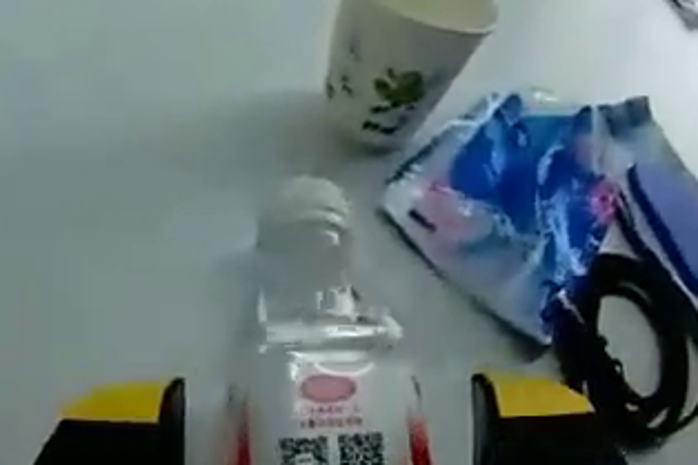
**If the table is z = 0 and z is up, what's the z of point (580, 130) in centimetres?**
3.5 cm

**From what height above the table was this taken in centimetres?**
16.2 cm

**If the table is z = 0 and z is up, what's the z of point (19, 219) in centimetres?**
0.0 cm

